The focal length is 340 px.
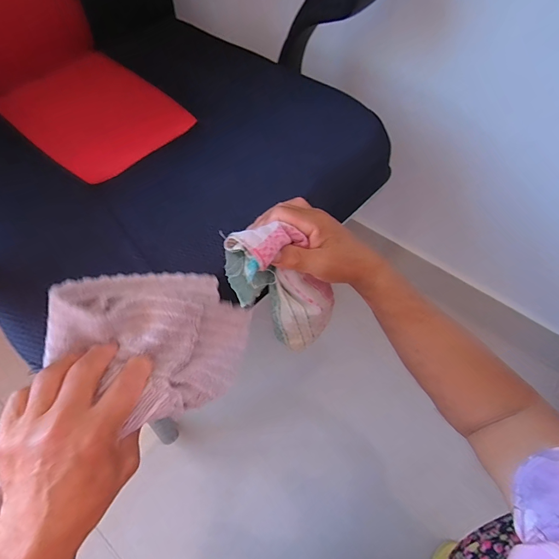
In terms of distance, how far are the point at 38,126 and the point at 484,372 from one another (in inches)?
24.39

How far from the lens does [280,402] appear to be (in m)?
0.746

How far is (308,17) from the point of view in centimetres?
45.4

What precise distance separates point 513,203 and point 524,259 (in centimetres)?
13.4

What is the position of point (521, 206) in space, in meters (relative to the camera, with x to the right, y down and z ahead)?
(0.325, -0.098, 0.461)

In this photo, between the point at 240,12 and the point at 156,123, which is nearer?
the point at 156,123

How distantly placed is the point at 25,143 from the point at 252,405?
1.954 ft

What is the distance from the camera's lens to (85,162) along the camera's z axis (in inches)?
17.05

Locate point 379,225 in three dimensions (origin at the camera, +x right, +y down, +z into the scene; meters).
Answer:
(0.228, -0.124, 0.779)

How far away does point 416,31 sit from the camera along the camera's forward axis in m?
0.479

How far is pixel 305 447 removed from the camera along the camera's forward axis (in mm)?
708

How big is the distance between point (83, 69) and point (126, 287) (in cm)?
44.0

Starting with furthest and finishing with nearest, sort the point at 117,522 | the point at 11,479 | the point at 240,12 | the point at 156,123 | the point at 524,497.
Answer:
the point at 240,12
the point at 117,522
the point at 156,123
the point at 524,497
the point at 11,479

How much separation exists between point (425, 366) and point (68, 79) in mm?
640

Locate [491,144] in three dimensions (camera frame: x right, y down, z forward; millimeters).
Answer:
(272, -172, 439)

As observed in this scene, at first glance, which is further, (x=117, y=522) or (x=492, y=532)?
(x=117, y=522)

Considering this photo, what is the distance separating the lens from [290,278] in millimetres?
339

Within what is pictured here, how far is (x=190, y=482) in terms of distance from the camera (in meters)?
0.630

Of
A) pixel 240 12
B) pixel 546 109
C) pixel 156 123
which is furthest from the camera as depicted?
pixel 240 12

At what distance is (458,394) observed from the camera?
342 millimetres

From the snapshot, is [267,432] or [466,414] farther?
[267,432]

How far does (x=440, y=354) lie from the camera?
34.0cm

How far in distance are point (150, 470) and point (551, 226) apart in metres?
0.753
